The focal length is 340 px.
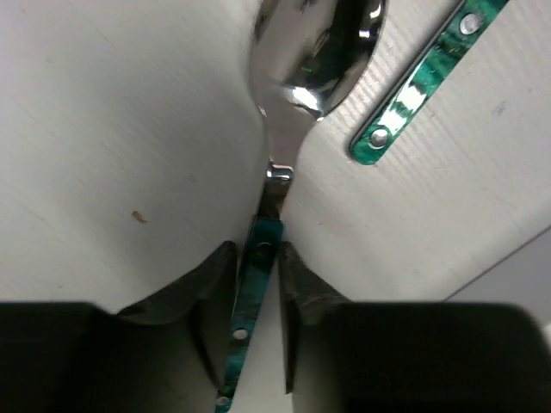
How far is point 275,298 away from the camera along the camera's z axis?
6.18 inches

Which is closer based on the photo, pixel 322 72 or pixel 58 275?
pixel 322 72

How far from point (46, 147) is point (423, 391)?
5.99 inches

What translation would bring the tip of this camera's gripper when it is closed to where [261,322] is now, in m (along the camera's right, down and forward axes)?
(0.002, 0.038, 0.014)

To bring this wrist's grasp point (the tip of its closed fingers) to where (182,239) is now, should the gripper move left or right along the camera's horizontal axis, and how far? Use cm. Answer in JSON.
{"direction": "left", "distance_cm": 3.3}

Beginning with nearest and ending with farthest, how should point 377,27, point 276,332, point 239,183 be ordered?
point 377,27, point 239,183, point 276,332

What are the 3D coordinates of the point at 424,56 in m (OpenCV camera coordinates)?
(0.054, -0.054, 0.117)

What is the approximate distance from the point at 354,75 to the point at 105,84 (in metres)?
0.09

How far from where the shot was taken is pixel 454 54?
4.55 inches

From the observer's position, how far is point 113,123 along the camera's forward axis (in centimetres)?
13.1

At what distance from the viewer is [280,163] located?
0.444 feet

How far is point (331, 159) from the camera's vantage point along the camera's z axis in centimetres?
13.6

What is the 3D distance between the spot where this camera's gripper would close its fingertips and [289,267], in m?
0.03

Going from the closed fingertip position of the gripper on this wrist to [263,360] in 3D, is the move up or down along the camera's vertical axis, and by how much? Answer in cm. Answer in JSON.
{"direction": "down", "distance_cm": 6.1}

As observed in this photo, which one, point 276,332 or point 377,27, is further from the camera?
point 276,332

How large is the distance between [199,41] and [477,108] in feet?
0.35

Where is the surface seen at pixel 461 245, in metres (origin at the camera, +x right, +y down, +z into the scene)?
(0.086, 0.016, 0.150)

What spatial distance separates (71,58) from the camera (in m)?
0.12

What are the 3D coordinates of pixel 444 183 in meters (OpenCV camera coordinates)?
(0.073, -0.011, 0.140)

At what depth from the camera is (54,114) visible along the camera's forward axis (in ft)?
0.43

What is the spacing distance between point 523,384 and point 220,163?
0.12 metres

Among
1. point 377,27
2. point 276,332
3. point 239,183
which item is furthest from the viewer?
point 276,332

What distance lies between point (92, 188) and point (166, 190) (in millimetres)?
31

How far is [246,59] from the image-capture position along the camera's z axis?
4.85 inches

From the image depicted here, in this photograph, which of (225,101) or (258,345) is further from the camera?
(258,345)

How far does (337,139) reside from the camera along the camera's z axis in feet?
0.44

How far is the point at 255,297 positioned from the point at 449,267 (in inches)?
3.55
